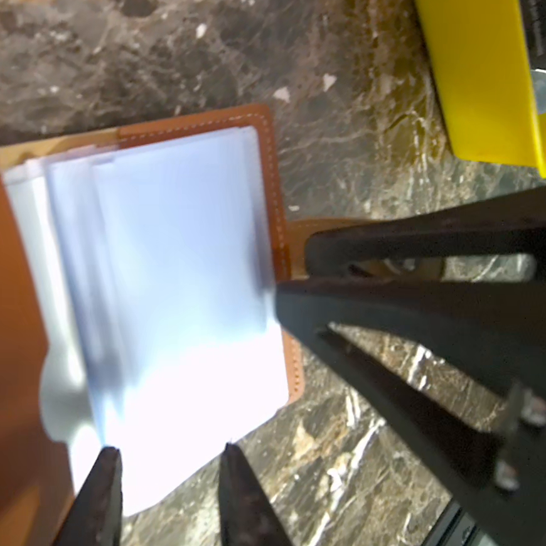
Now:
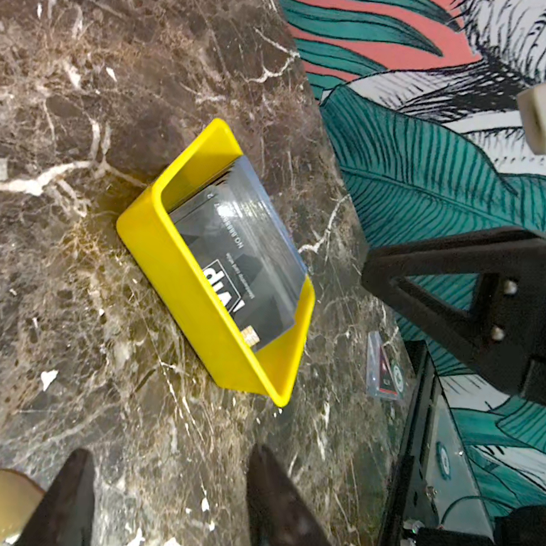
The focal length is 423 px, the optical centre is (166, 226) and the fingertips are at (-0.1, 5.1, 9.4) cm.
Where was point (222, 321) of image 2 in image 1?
[519, 66]
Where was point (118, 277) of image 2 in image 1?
[393, 3]
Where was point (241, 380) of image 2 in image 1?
[498, 147]
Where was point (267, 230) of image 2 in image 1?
out of view
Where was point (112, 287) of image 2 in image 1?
[386, 11]
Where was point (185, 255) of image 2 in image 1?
out of view
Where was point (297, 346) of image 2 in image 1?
out of view
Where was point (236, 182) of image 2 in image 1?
out of view
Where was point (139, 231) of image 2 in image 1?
out of view
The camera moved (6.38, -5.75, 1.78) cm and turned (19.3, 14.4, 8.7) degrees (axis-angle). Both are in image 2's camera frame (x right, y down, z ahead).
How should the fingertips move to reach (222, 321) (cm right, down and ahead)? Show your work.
In image 1: (519, 66)
Lens distortion: small, but non-square pixels can throw off triangulation
Depth ≈ 20.4 cm
Right of the camera ≈ 2.7 cm
Down from the camera ≈ 4.3 cm
From the fingertips = (right, down, depth) − fingertips = (2.7, 4.3, 20.4) − (-0.1, 5.1, 9.4) = (2.8, -0.8, 11.0) cm
Between the fingers? no
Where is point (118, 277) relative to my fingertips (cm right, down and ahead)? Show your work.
In image 1: (393, 3)
Lens distortion: small, but non-square pixels can throw off triangulation
Depth ≈ 21.5 cm
Right of the camera ≈ -2.4 cm
Down from the camera ≈ 2.4 cm
From the fingertips = (right, down, depth) − fingertips = (-2.4, 2.4, 21.5) − (-0.1, 5.1, 9.4) = (-2.3, -2.7, 12.1) cm
Between the fingers? no
